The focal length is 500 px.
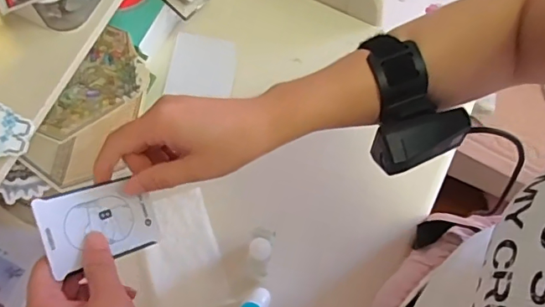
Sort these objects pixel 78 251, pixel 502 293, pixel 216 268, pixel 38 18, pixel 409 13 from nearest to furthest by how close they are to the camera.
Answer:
pixel 502 293
pixel 78 251
pixel 38 18
pixel 216 268
pixel 409 13

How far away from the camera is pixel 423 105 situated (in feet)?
1.21

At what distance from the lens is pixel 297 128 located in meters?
0.36

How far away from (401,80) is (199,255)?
14.48 inches

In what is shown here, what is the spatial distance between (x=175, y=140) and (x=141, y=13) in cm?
38.5

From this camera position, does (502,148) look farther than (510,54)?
Yes

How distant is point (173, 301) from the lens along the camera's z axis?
58.6cm

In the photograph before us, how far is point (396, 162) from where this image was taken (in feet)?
1.16

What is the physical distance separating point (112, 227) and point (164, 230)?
0.875 feet

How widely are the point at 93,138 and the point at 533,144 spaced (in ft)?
2.57

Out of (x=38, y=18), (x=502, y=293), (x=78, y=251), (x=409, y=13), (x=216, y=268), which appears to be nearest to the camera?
(x=502, y=293)

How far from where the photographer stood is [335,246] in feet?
2.06

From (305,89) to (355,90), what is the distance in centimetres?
3.6

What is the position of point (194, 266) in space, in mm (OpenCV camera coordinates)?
(-98, 141, 615)

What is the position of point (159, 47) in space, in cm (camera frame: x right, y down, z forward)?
(-15.1, -14.1, 67.4)

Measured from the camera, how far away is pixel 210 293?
593mm

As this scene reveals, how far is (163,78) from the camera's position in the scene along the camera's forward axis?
2.236 ft

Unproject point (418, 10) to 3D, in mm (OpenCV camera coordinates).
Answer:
(267, -260, 928)

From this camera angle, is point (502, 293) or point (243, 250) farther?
point (243, 250)

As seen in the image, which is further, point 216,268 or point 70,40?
point 216,268

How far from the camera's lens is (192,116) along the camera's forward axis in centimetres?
33.8

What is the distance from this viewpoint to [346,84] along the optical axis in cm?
36.2

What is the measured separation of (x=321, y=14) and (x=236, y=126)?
45.2cm
